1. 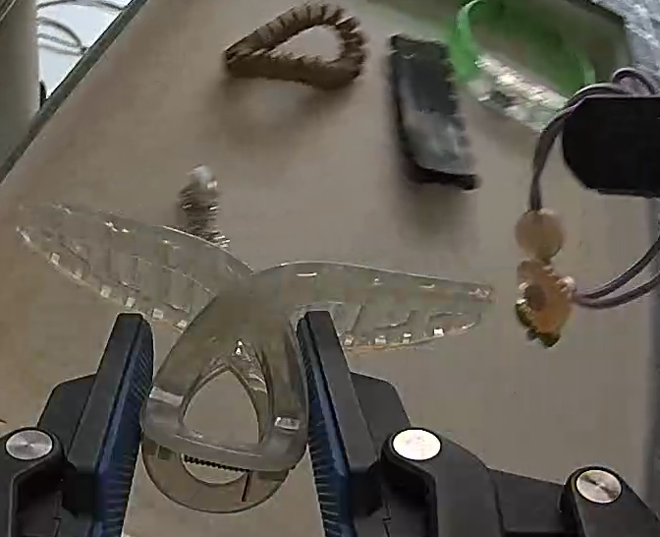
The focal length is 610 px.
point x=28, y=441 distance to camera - 0.076m.
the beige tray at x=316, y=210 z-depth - 0.206m.
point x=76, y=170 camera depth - 0.179m.
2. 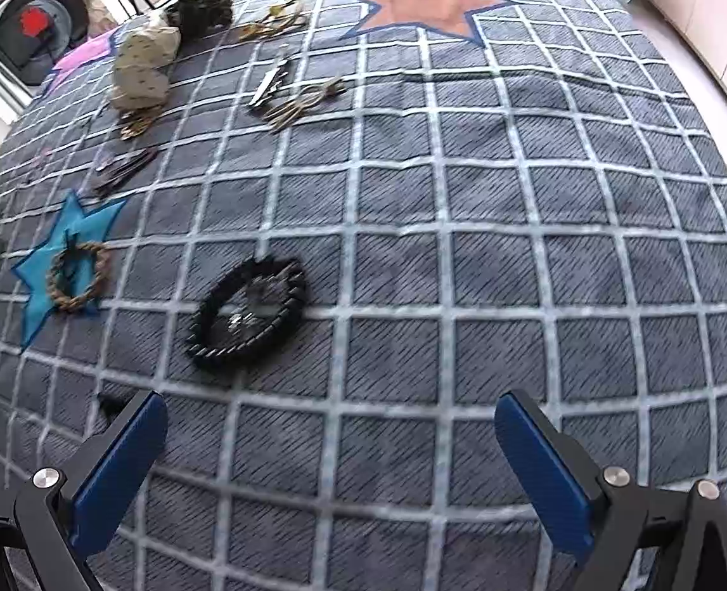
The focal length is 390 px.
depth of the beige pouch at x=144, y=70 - 0.231m.
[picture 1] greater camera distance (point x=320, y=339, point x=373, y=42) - Point x=373, y=42.
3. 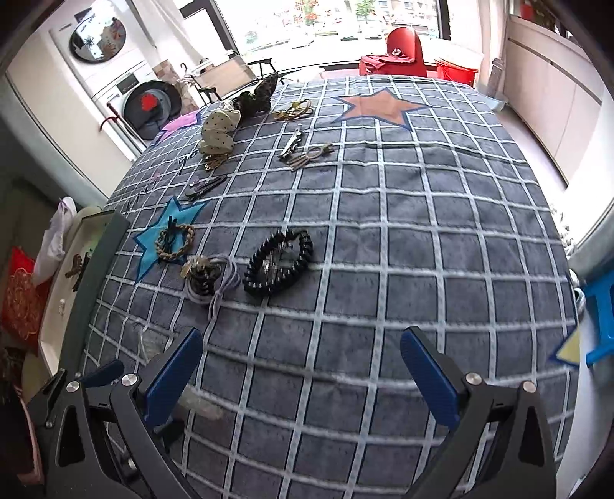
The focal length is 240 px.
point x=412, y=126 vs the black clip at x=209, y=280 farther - Point x=412, y=126.
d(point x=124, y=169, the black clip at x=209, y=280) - 1.301m.
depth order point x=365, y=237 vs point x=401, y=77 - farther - Point x=401, y=77.
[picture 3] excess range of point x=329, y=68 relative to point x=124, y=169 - 0.453m.
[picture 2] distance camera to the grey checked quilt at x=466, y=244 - 0.164m.
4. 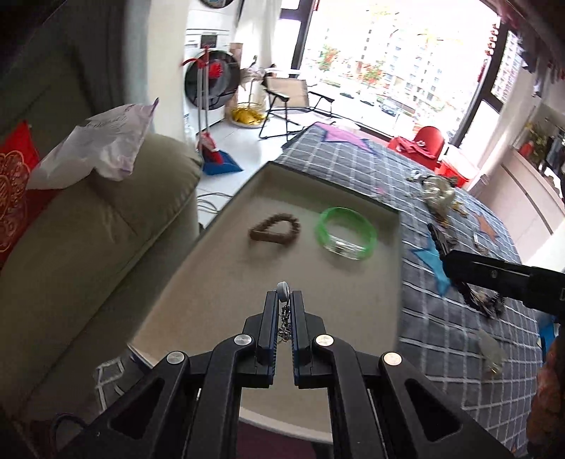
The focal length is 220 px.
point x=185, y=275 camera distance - 0.187m.
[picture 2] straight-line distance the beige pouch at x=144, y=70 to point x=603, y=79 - 0.335m.
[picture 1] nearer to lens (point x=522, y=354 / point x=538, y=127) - Point x=522, y=354.
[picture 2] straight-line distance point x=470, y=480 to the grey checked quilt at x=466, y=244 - 0.096m.
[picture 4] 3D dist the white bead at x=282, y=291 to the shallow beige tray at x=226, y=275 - 0.106m.
